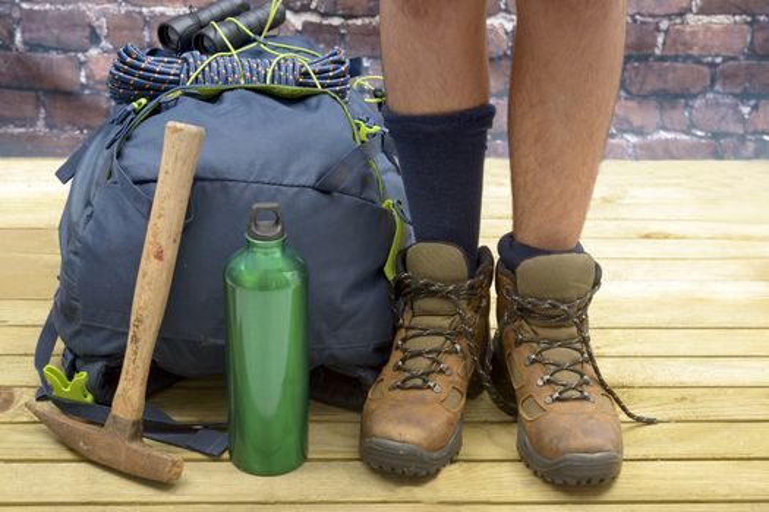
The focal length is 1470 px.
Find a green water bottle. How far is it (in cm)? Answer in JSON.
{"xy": [265, 350], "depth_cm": 139.3}
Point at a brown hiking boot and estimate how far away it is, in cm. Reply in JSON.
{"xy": [428, 360], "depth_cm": 149.0}
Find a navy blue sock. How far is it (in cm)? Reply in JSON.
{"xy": [444, 173], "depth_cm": 149.7}
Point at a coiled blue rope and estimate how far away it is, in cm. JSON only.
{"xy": [221, 70], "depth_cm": 162.5}
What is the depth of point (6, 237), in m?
2.01
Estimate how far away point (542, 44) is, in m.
1.44
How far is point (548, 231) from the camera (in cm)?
150.4
